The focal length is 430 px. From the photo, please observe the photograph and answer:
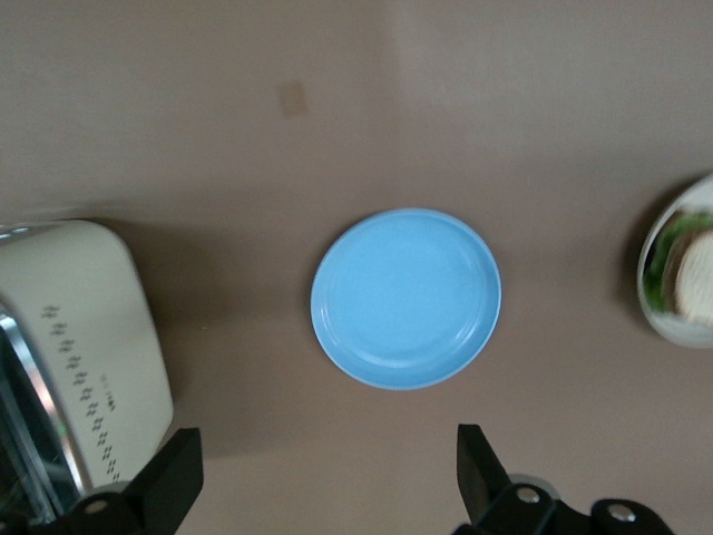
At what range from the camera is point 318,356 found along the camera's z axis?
480 mm

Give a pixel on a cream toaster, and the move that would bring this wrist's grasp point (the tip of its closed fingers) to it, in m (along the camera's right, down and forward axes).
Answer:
[94, 336], offset (-0.195, -0.013, 0.166)

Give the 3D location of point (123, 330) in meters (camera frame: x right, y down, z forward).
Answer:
(-0.206, 0.050, 0.373)

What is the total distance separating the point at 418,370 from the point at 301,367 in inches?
5.14

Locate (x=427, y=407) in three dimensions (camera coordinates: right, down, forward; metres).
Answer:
(0.080, 0.161, 0.514)

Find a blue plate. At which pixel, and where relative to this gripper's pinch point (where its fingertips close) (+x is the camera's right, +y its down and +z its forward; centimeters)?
(406, 297), offset (5.9, -3.6, 29.7)

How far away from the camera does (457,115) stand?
16.36 inches

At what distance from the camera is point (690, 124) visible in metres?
0.44

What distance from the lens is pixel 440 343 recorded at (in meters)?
0.48

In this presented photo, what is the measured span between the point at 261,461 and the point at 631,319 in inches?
18.52

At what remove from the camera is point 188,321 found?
1.491ft

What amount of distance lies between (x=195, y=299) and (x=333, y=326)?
0.15 meters

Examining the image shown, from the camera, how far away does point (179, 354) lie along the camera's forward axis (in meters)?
0.47

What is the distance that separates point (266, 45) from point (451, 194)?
0.729 feet

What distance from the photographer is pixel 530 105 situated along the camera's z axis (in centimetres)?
41.9

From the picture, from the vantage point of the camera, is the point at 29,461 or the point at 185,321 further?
the point at 185,321

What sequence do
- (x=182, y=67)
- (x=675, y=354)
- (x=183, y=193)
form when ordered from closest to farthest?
(x=182, y=67) → (x=183, y=193) → (x=675, y=354)

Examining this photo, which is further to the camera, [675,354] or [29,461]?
[675,354]

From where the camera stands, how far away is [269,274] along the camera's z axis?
44.7 centimetres
